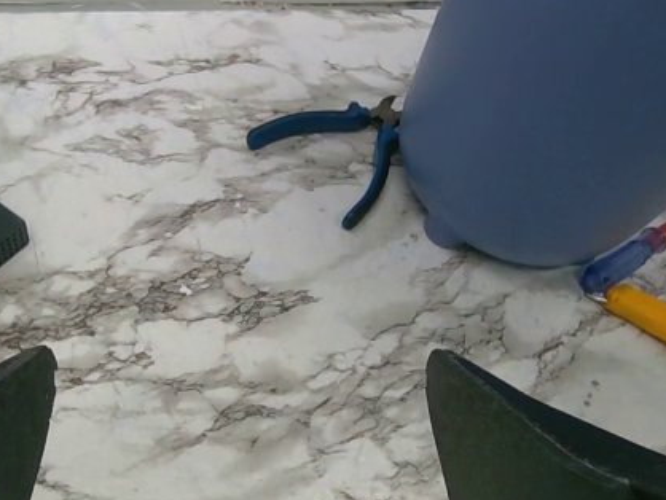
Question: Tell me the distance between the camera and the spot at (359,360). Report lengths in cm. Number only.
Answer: 41.8

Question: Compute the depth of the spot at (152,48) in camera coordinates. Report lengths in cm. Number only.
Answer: 54.5

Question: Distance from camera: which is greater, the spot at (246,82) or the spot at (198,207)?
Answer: spot at (246,82)

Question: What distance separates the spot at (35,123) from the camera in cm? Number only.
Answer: 46.2

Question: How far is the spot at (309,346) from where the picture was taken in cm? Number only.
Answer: 41.4

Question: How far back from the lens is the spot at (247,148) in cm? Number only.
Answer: 50.5

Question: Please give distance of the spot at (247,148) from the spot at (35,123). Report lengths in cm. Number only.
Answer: 16.5

